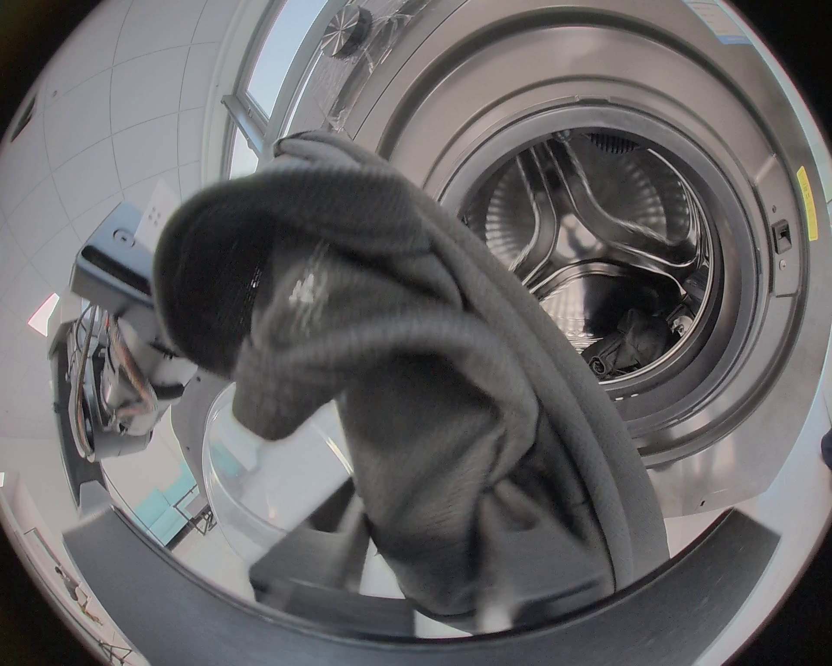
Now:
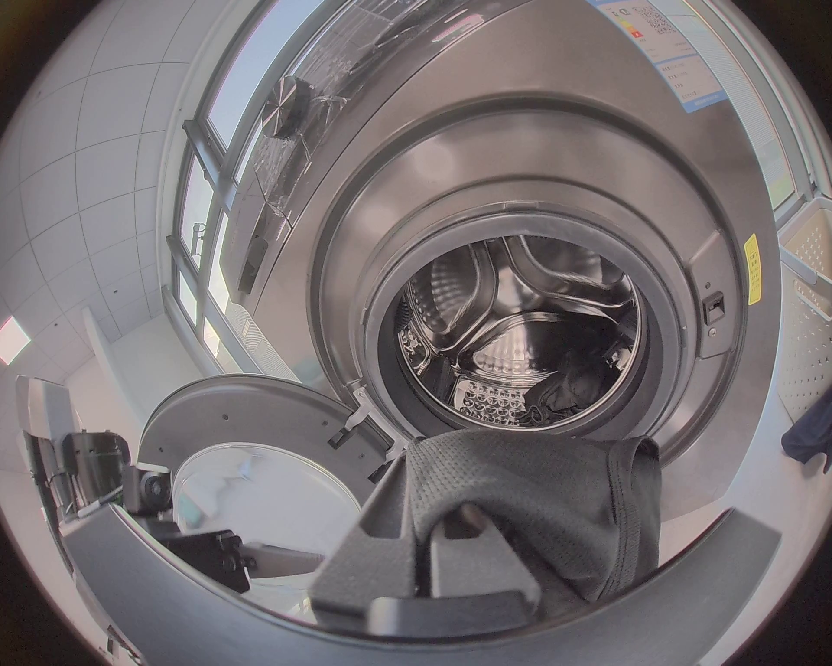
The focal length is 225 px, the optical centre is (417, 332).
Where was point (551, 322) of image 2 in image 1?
[613, 276]
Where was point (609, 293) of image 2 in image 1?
[674, 251]
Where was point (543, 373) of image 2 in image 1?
[600, 334]
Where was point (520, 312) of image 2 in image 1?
[581, 262]
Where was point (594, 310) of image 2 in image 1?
[658, 268]
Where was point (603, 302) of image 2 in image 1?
[667, 260]
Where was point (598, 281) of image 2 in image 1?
[663, 236]
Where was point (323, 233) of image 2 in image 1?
[384, 142]
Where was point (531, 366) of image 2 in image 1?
[588, 326]
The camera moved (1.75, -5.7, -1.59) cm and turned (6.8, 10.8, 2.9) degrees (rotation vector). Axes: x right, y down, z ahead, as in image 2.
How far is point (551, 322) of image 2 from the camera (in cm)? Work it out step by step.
Same point in image 1: (613, 276)
Lens distortion: too large to triangulate
Depth ~ 43.1 cm
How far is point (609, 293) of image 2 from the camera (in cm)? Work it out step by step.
Same point in image 1: (674, 251)
Lens distortion: too large to triangulate
Depth ~ 36.0 cm
